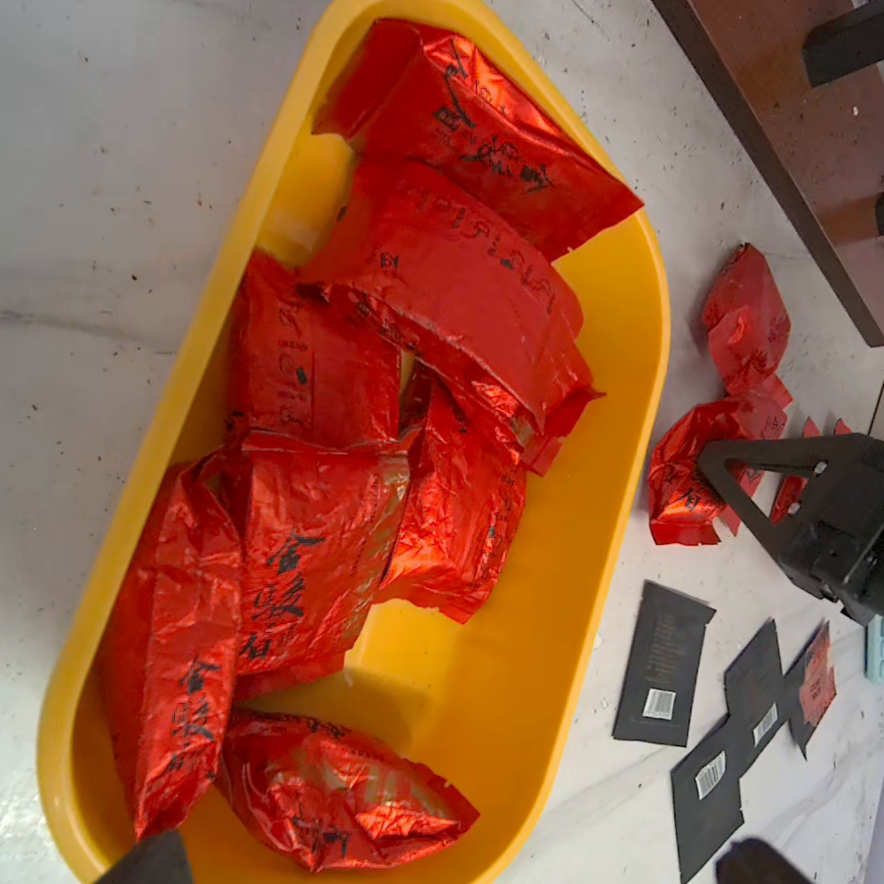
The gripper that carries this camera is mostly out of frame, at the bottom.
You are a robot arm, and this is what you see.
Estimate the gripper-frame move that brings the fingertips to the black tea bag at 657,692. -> Right by 0.122 m, down by 0.163 m and forward by 0.227 m
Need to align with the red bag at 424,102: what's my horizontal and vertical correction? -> Left by 0.011 m and up by 0.114 m
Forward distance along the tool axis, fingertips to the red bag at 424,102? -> 0.157 m
